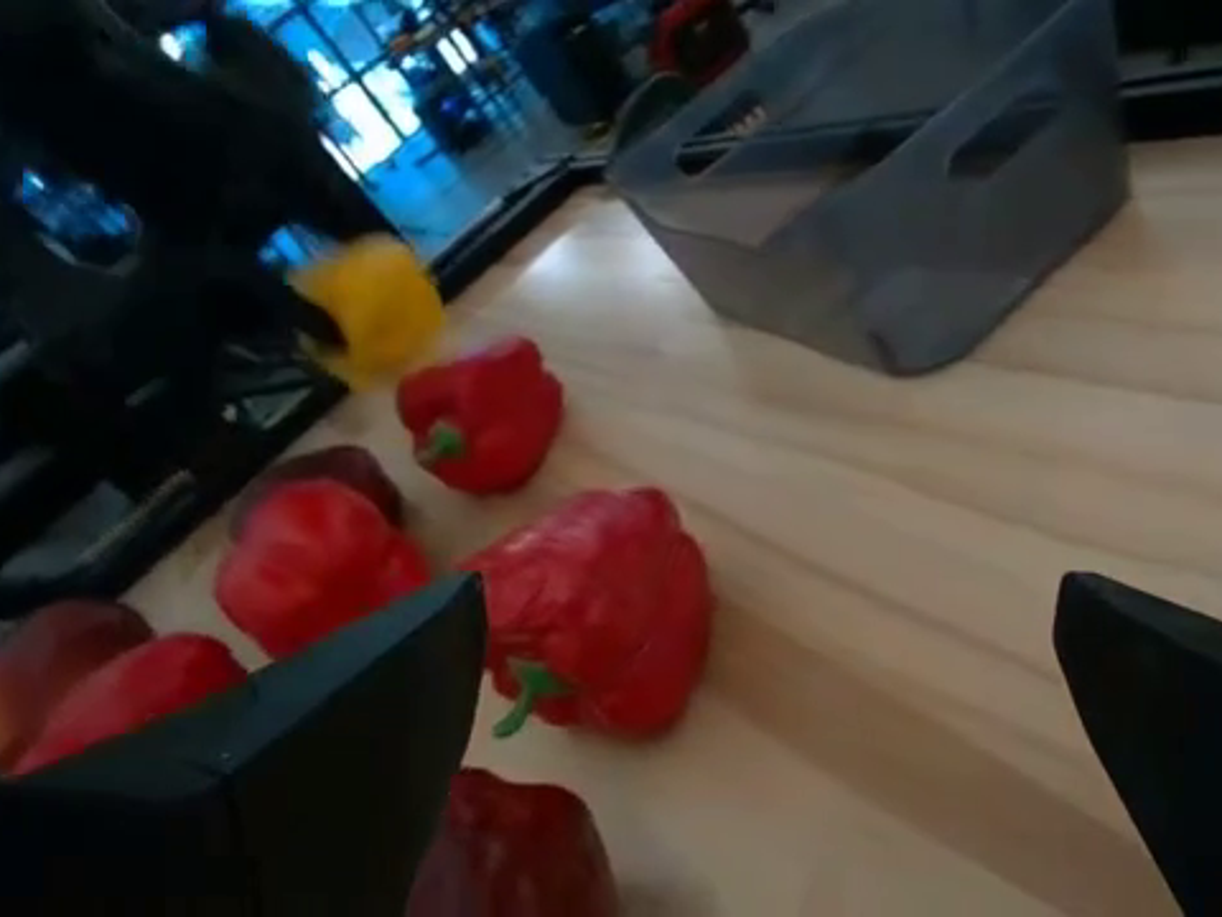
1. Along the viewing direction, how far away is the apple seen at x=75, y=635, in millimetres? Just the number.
396
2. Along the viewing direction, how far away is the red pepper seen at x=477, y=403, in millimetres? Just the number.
378
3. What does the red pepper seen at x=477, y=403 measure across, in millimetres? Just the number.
73
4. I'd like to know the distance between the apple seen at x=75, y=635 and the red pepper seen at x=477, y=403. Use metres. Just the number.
0.230
